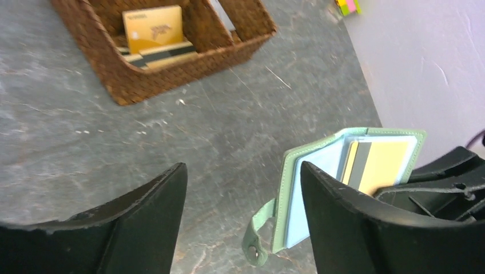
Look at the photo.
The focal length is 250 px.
Input: If someone looks at this photo as it is, which side, right or left, should they search for the tan credit card at 154,29?
A: left
B: right
Output: A
Input: After giving the photo a quarter turn to the right, is the gripper above or below the tan credit card at 154,29?
A: below
B: above
Output: A
